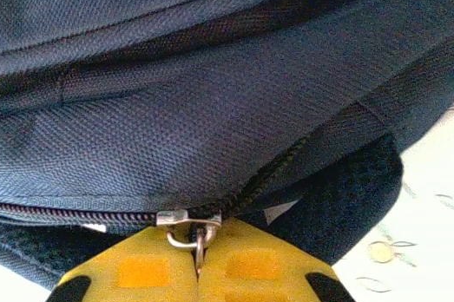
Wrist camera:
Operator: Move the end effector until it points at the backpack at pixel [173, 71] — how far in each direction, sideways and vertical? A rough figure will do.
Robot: Move 1 cm to the left and 4 cm up to align with the backpack at pixel [173, 71].
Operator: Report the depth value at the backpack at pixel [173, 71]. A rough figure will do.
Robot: The depth is 8 cm.
